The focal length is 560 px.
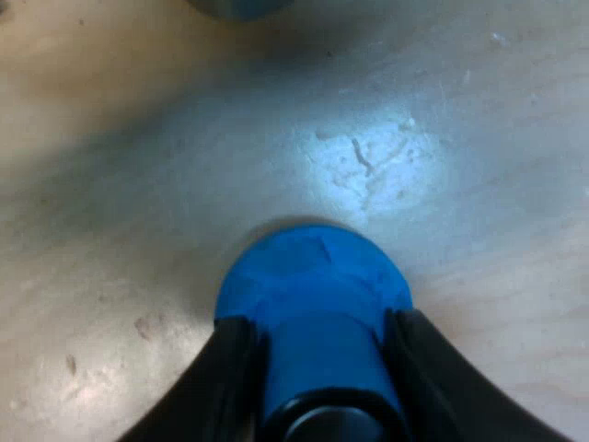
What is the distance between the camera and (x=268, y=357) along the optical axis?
0.334 feet

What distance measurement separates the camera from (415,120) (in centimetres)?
14.7

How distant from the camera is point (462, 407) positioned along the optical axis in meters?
0.080

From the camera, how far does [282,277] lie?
0.421 feet

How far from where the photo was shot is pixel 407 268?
15.5 cm

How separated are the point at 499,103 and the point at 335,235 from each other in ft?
0.187

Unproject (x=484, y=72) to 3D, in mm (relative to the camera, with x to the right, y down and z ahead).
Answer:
(47, -42, 146)

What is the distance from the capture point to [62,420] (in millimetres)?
153

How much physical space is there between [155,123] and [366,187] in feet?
0.185

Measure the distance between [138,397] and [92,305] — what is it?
0.029 meters

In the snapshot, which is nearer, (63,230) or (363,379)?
(363,379)

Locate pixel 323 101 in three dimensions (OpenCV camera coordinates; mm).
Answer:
(6, -34, 143)

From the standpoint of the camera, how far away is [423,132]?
0.484ft

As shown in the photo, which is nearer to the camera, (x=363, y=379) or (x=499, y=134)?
(x=363, y=379)

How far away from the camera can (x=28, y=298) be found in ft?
0.476
